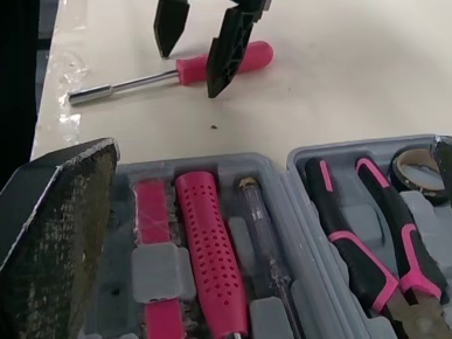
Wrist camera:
[request] What gripper opening do I need for the red handle seen at [211, 253]?
(A) 2 cm
(B) 1 cm
[reply] A
